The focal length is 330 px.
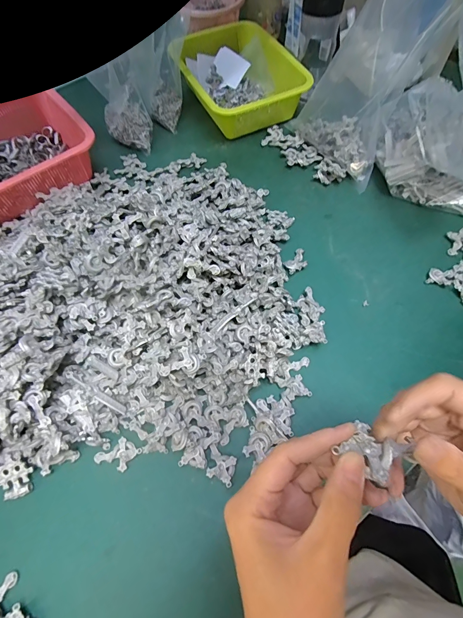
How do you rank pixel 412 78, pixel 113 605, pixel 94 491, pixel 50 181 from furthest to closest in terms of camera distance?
pixel 412 78 > pixel 50 181 > pixel 94 491 > pixel 113 605

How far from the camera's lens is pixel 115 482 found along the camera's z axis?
1.155 feet

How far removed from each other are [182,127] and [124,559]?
0.679 metres

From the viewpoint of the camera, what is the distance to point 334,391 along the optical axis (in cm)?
38.5

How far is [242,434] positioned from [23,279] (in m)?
0.310

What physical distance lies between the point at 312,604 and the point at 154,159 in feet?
2.081

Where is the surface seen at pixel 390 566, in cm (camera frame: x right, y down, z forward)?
(19.7, 31.9, 40.4)

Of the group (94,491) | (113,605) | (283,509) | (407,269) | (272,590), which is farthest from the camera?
(407,269)

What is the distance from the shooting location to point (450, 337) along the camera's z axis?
40.5cm

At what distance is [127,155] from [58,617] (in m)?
0.642

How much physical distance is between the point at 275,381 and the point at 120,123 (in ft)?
1.772

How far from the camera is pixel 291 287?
1.485 feet

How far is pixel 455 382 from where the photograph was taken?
0.597ft

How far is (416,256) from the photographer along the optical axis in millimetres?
469

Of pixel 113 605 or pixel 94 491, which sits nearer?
pixel 113 605

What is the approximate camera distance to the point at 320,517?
0.157 meters

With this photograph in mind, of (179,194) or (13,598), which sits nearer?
(13,598)

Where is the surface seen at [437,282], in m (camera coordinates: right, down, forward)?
(0.277, -0.035, 0.439)

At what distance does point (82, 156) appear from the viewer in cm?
54.4

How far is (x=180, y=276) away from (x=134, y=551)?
0.958 ft

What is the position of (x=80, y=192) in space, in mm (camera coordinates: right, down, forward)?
(-238, -182, 512)

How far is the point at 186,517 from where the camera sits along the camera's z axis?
0.338 meters

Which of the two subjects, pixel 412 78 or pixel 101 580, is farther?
pixel 412 78
